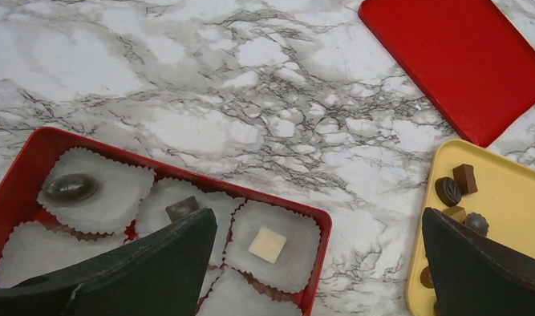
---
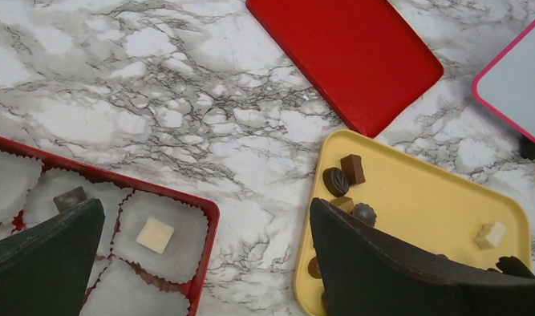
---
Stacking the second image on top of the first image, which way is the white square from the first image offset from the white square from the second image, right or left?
right

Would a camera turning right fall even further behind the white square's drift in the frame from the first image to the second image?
yes

